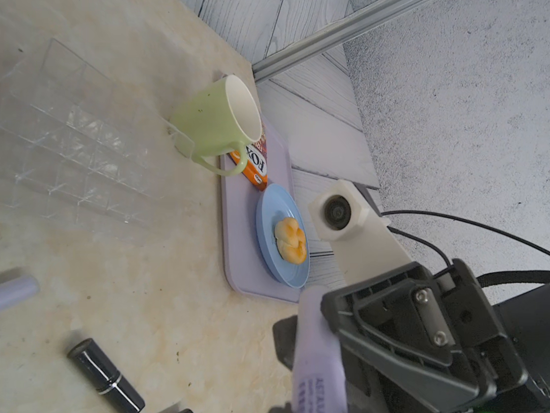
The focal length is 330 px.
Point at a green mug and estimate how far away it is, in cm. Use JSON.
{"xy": [215, 121], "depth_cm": 41.2}
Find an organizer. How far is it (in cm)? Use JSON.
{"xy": [67, 156], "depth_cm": 30.1}
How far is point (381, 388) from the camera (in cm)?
16.0
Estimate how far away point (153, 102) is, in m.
0.431
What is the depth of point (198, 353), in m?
0.401
